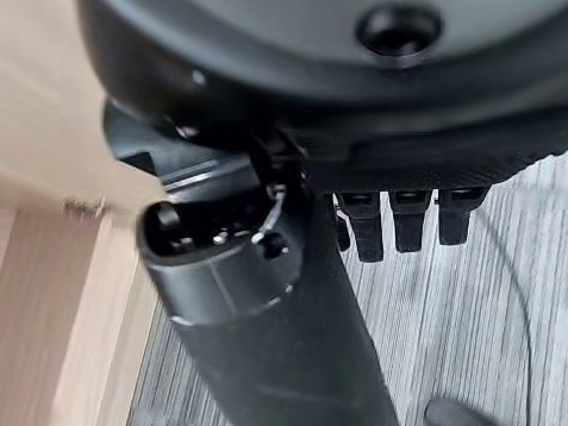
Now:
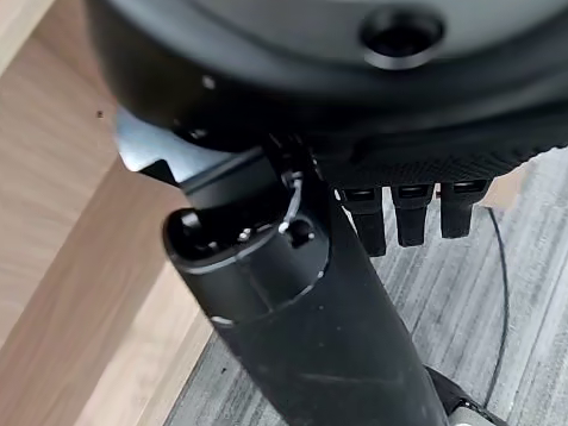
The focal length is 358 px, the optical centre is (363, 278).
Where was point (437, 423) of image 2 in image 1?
on the gripper
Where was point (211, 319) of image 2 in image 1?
on the gripper
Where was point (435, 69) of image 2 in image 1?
on the gripper
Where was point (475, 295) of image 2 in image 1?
[375, 304]
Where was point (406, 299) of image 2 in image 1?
hidden
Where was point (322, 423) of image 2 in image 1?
on the gripper
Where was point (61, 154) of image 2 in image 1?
out of view
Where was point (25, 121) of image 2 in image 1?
out of view
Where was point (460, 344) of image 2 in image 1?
hidden
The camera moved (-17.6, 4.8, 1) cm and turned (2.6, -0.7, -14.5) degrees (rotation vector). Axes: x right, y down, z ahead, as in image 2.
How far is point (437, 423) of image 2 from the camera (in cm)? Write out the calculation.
Same point in image 1: it moves with the camera, so can't triangulate
Depth ≈ 11.9 cm
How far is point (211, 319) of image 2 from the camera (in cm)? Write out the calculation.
Same point in image 1: it moves with the camera, so can't triangulate
Depth ≈ 6.9 cm
